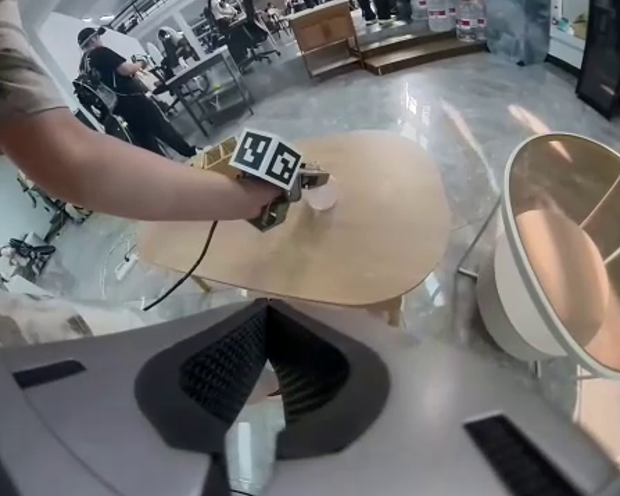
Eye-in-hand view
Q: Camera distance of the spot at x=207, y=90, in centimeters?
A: Estimated at 183.0 cm.
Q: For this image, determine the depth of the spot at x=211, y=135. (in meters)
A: Somewhere near 2.140 m.
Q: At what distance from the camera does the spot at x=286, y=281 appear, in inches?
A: 17.4 in, roughly.
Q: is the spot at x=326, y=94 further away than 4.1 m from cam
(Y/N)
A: N.
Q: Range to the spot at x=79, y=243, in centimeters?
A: I'd estimate 188.9 cm.
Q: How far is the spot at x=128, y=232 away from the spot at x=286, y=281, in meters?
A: approx 2.056 m
